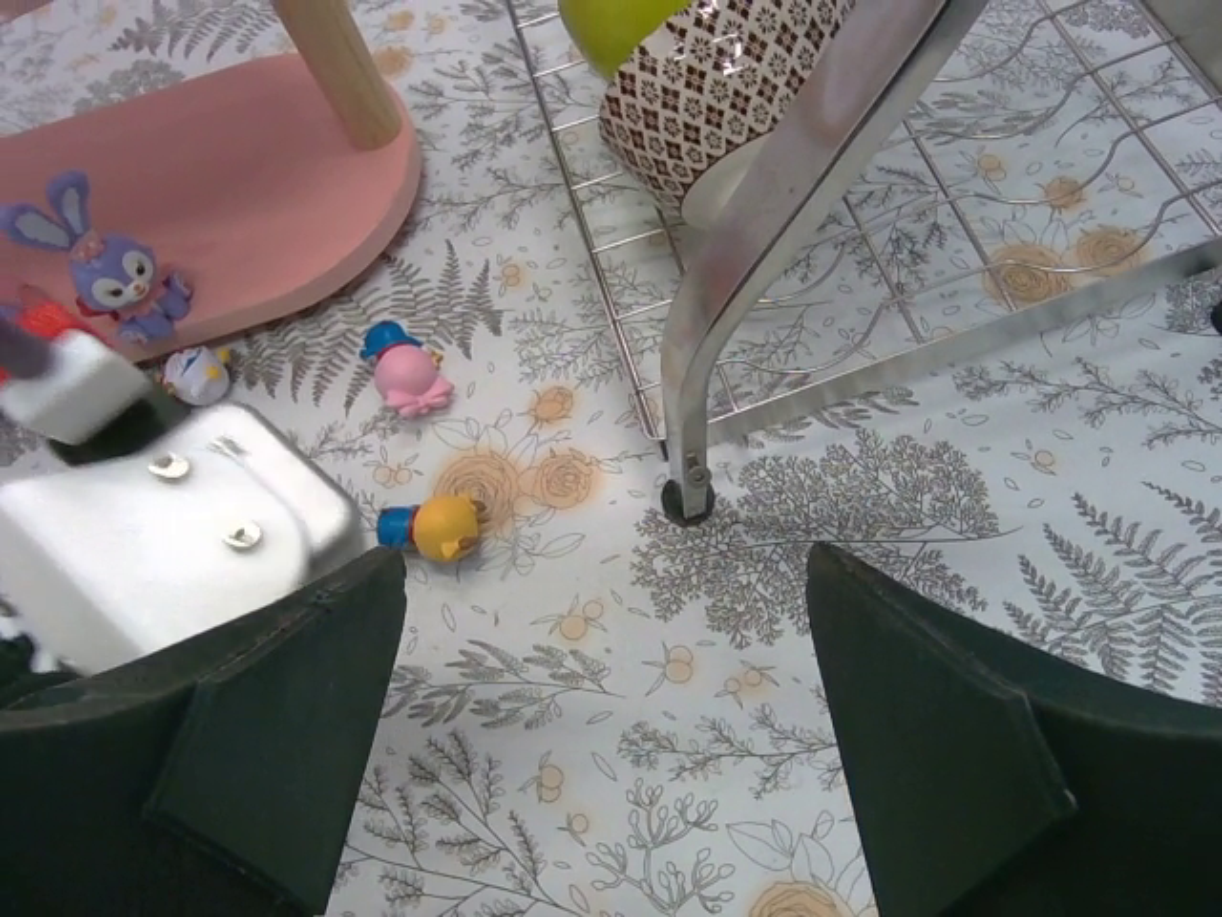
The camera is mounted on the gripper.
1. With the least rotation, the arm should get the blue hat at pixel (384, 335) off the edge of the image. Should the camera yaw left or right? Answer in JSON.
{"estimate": "right"}
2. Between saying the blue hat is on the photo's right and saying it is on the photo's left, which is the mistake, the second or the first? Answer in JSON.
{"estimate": "the first"}
